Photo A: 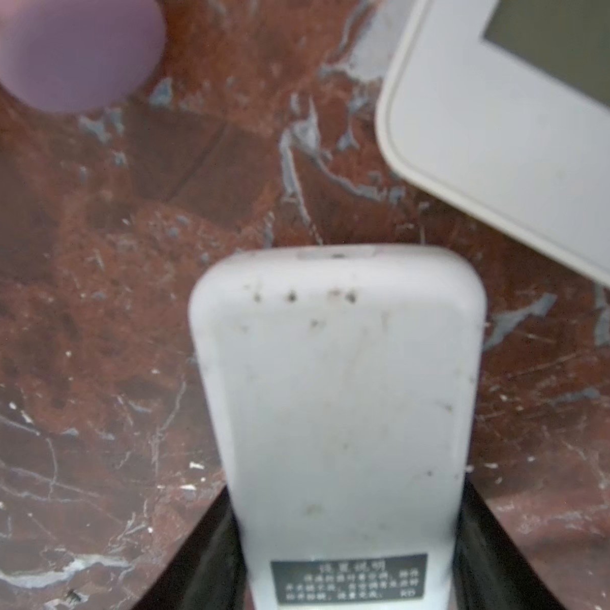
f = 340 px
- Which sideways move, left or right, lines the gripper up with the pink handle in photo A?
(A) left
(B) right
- A
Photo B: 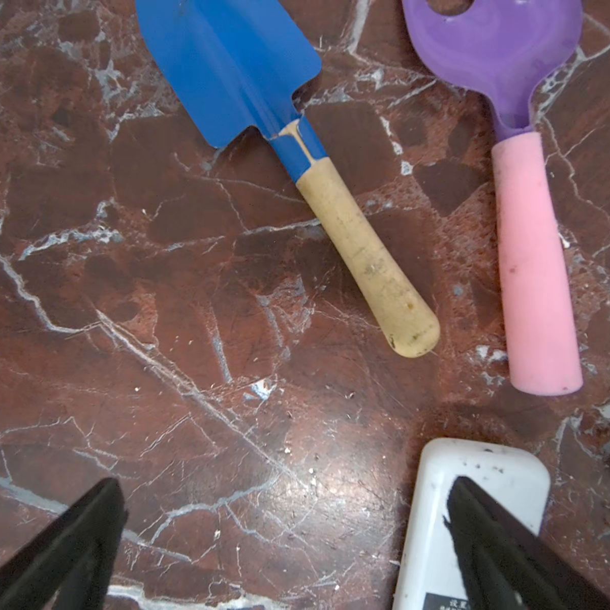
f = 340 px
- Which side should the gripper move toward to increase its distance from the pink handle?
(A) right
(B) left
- B
